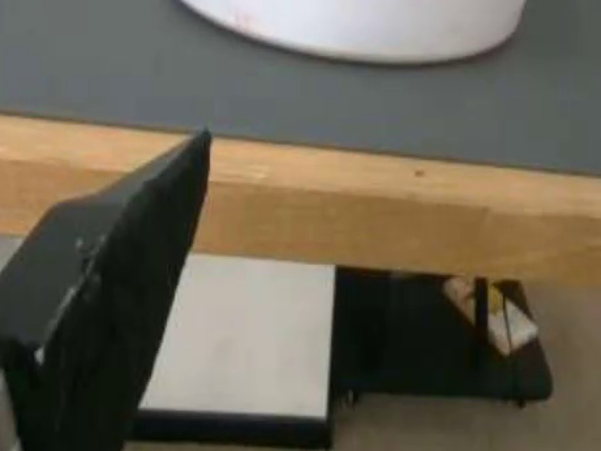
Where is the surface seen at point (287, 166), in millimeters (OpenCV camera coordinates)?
(-4, -17, 236)

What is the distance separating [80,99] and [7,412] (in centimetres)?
18.7

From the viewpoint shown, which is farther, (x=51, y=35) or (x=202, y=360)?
(x=202, y=360)

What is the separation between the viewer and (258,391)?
1.163m

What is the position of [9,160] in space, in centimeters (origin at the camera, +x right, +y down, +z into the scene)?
(-10.0, -1.7, 23.7)

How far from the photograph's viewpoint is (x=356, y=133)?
24.9 cm

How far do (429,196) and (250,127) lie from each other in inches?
2.81

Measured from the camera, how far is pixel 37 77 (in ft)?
0.866

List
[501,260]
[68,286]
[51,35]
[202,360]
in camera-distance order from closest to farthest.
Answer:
[68,286] < [501,260] < [51,35] < [202,360]

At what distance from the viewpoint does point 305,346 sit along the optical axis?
1124 millimetres

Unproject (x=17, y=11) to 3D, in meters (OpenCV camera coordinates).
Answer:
(-0.128, -0.075, 0.309)

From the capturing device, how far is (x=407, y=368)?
1.241m

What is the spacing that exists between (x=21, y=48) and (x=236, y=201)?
0.377 feet

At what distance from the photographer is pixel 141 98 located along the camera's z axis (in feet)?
0.844

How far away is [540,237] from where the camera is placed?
229 mm

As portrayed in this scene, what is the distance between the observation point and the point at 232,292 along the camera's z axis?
1.101m

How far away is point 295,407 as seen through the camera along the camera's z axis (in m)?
1.169

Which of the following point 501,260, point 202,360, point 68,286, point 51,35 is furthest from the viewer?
point 202,360

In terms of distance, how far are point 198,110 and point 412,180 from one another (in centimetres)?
8.5

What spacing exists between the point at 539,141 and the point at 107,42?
0.625ft

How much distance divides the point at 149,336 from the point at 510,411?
4.080 ft

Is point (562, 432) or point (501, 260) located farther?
point (562, 432)

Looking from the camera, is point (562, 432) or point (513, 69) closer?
point (513, 69)
